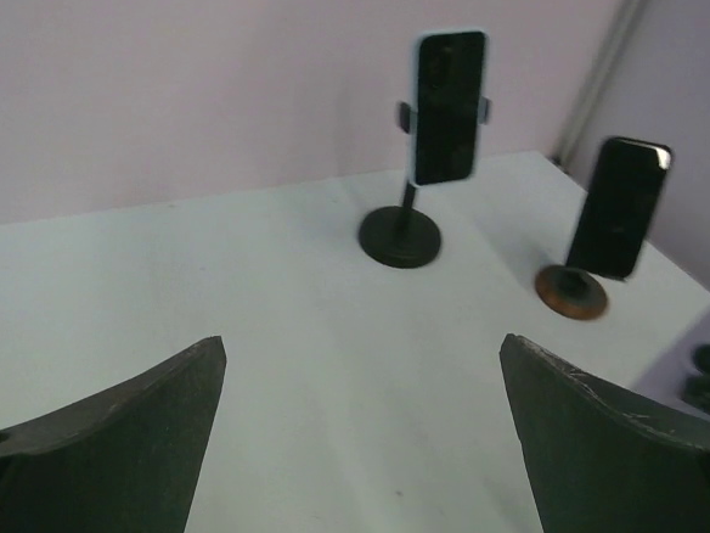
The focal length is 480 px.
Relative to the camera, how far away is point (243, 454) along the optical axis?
15.72 inches

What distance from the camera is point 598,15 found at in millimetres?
715

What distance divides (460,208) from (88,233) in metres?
0.492

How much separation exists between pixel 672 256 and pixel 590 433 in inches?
31.02

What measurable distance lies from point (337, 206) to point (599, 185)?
0.332 meters

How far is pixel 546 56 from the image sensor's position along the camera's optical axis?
732 millimetres

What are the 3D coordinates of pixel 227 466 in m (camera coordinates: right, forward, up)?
(-0.105, 0.390, -0.165)

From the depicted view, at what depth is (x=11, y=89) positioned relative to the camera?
487 mm

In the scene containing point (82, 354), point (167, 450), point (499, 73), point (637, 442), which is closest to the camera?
point (637, 442)

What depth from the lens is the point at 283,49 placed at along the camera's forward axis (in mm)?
567

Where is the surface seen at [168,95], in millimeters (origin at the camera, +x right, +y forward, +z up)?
(-213, 550, 195)

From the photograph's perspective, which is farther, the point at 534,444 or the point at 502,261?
the point at 502,261

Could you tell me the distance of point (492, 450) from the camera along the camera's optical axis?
42.5 centimetres

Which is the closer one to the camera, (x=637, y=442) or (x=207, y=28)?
(x=637, y=442)

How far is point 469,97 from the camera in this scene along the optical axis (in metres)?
0.457

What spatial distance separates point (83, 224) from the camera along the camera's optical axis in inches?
22.97

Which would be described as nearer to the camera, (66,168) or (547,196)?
(66,168)

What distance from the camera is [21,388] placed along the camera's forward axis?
0.420 meters

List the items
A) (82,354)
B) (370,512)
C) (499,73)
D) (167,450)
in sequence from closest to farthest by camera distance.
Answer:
(167,450) < (370,512) < (82,354) < (499,73)

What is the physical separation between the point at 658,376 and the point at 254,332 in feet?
1.193

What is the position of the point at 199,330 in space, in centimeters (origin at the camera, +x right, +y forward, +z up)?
(-15.8, 48.8, -6.5)

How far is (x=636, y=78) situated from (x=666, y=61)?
50mm

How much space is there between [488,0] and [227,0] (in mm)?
341
